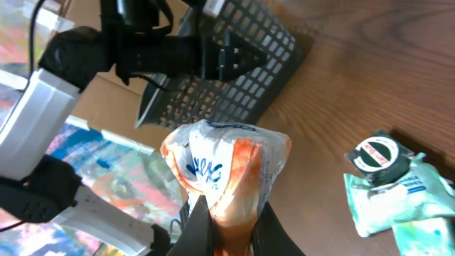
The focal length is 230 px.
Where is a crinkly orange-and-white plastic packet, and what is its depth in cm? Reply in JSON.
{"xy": [226, 157], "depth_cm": 7.4}
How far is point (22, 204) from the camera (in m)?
0.342
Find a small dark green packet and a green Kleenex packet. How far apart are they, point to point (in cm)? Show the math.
Small dark green packet: pixel (379, 157), depth ≈ 30.6 cm
Green Kleenex packet: pixel (416, 198), depth ≈ 25.2 cm
Offset in the image plane ≈ 3.9 cm
Depth offset = 30.6 - 25.2 = 5.4 cm
Distance = √(offset in the image plane² + depth offset²) = √(3.9² + 5.4²) = 6.7 cm
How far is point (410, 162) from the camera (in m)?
0.275
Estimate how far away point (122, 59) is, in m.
0.305
